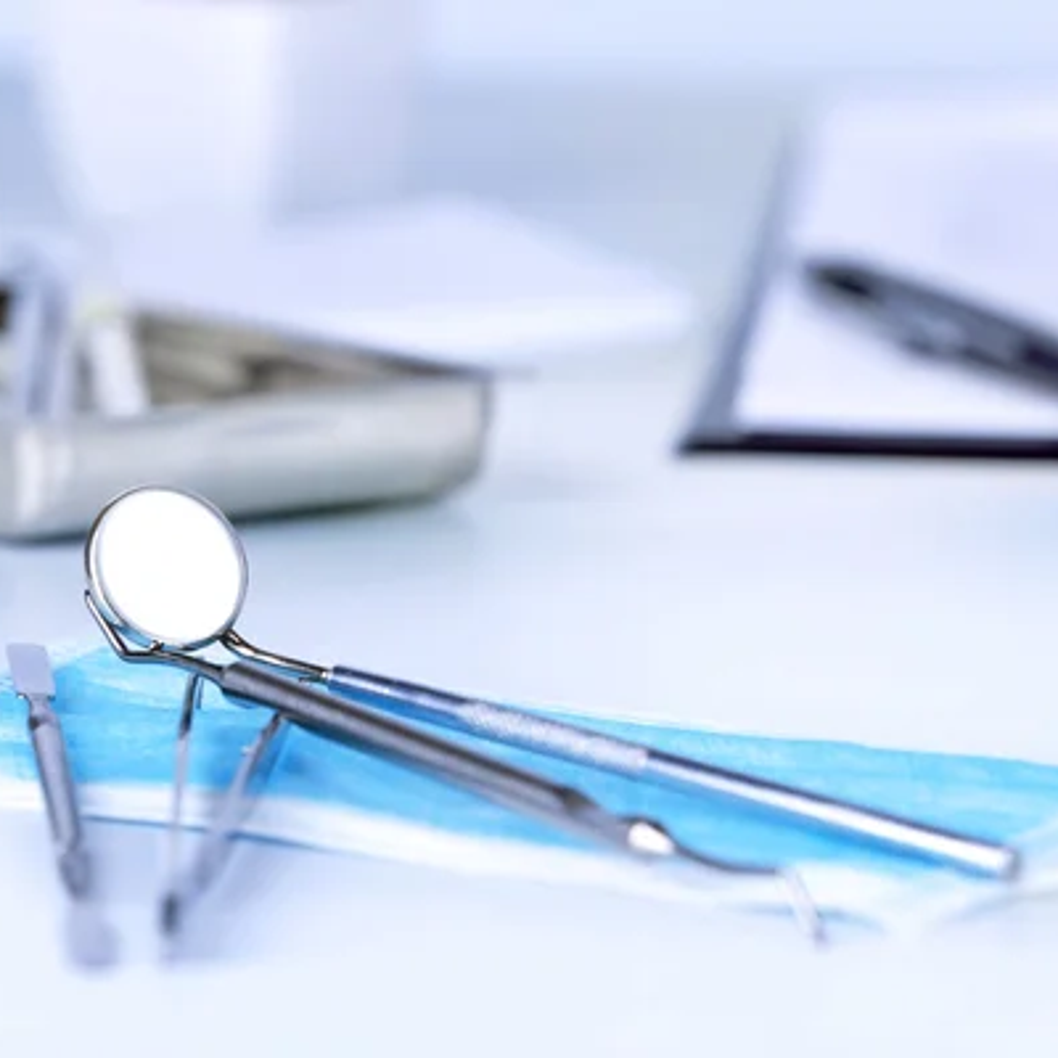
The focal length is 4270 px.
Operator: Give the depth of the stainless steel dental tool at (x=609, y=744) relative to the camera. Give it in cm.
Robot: 59.4
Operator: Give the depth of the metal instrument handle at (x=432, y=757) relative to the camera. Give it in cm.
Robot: 58.8
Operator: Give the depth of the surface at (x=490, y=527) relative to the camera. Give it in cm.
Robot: 77.0
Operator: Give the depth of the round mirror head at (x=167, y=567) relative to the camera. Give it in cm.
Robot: 63.0
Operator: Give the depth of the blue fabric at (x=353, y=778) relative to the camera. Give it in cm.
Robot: 60.2
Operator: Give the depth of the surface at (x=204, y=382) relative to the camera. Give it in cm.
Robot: 78.8
